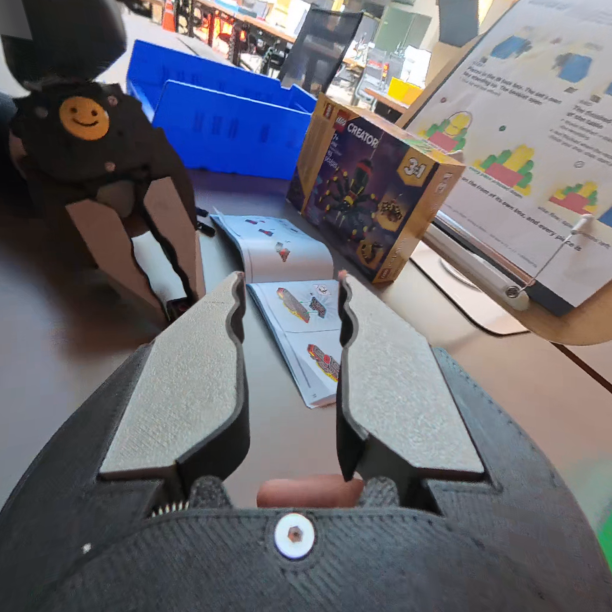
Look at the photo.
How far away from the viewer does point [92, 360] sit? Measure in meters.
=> Along the camera's viewing axis, point [92, 360] is 0.204 metres out.
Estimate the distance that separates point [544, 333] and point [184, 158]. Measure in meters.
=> Point [544, 333] and point [184, 158] are 0.458 metres apart.
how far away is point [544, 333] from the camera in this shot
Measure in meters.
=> Measured from the camera, point [544, 333] is 0.312 metres away.
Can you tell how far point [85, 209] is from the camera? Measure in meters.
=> Seen from the camera, point [85, 209] lies at a depth of 0.200 metres.
